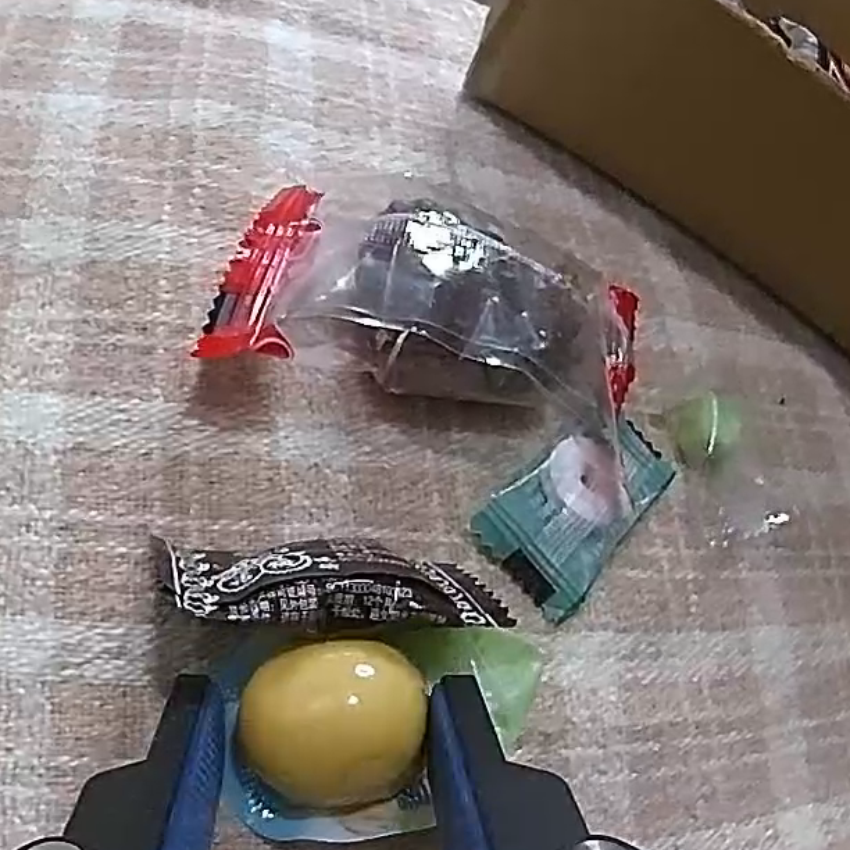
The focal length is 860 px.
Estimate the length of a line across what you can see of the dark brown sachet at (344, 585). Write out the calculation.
Actual size: about 5.2 cm
Edges: (159, 587), (485, 584)
Size in the image = sqrt((485 - 159)^2 + (587 - 584)^2) = 326 px
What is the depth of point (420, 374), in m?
0.15
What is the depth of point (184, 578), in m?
0.12
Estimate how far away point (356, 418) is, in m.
0.15
